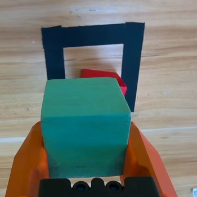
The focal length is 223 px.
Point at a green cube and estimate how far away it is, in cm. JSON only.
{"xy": [86, 124], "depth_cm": 10.3}
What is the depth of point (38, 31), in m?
0.219
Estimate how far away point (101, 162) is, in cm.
11.6
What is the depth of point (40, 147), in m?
0.111
